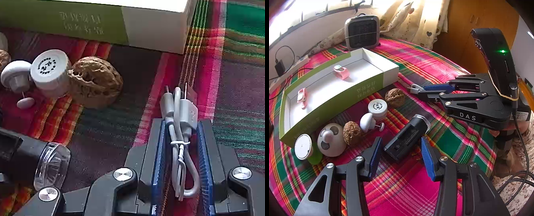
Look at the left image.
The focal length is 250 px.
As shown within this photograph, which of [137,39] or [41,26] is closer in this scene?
[137,39]

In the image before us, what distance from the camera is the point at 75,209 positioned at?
0.075 m

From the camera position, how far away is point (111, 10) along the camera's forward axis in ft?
0.460

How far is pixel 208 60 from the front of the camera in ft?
0.495

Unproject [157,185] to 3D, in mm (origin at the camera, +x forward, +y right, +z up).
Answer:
(82, 8, -27)

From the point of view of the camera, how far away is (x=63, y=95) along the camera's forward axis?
0.155 m

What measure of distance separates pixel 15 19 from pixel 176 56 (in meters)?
0.141

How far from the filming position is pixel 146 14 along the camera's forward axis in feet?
0.441

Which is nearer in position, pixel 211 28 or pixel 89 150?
pixel 89 150

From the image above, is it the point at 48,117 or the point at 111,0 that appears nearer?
the point at 48,117

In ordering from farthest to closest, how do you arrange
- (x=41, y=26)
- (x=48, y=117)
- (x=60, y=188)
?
1. (x=41, y=26)
2. (x=48, y=117)
3. (x=60, y=188)

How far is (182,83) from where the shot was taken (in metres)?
0.146

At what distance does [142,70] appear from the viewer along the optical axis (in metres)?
0.156

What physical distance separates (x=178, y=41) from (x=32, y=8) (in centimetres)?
11.2

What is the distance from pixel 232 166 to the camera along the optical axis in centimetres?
8.4

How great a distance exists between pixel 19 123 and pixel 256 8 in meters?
0.198

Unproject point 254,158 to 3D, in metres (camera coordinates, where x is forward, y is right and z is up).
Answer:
(0.116, 0.062, -0.029)

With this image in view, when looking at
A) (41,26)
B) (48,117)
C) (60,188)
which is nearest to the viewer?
(60,188)

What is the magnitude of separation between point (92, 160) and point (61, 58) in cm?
6.4

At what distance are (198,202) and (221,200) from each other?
1.62 inches

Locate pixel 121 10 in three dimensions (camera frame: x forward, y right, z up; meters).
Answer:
(0.137, -0.008, 0.057)

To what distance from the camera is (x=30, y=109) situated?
0.154 m

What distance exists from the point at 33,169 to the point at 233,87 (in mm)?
122
